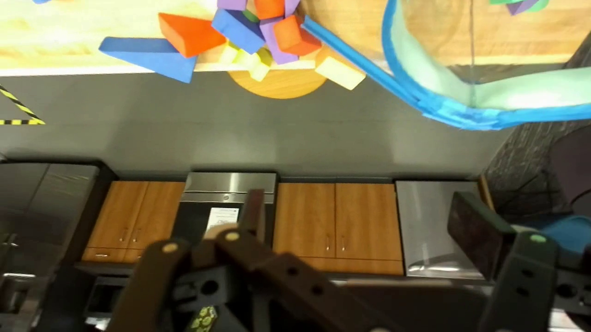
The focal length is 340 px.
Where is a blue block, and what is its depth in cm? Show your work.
Pixel: (148, 52)
Opposite edges: (108, 37), (193, 67)
Size in pixels = sqrt((193 - 108)^2 + (67 - 37)^2) = 90 px
Actual size: about 15.0 cm
Distance = focal length * actual size / size in pixels = 340 * 15.0 / 90 = 56.7 cm
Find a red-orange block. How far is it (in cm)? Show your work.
Pixel: (189, 32)
Opposite edges: (162, 33), (224, 43)
Size in pixels = sqrt((224 - 162)^2 + (43 - 33)^2) = 63 px
Actual size: about 9.5 cm
Distance = focal length * actual size / size in pixels = 340 * 9.5 / 63 = 51.3 cm
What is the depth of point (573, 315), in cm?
11.3
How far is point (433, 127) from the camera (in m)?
2.057
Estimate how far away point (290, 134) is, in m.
2.222
